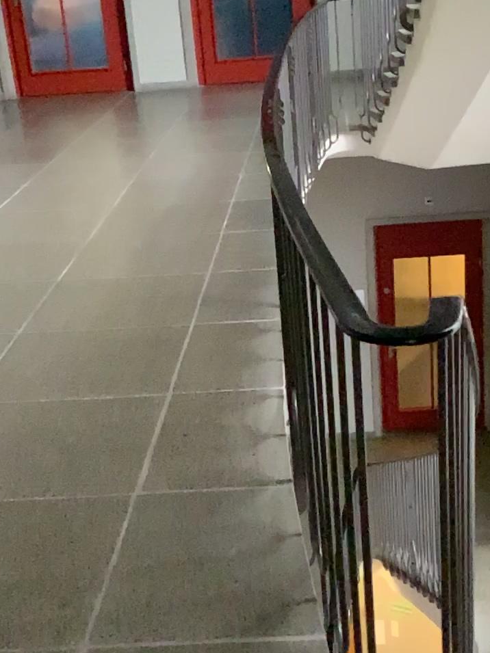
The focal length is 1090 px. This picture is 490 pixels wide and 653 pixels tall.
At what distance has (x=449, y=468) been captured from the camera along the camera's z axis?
1.77 m

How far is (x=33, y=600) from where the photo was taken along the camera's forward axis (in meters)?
2.57

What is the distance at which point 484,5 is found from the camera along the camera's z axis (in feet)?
16.2

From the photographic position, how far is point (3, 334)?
4.28 meters

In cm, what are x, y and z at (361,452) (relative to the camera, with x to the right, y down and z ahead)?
(17, 19, 162)

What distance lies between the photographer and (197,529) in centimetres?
282

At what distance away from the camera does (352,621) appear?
5.71ft

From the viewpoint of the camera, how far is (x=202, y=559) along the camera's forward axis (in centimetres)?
269

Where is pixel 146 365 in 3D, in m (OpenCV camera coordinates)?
(-0.35, 0.14, 3.88)

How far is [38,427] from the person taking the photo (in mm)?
3474

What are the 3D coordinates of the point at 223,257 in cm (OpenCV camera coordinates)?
(-10, -32, 499)

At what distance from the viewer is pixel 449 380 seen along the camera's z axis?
173 cm
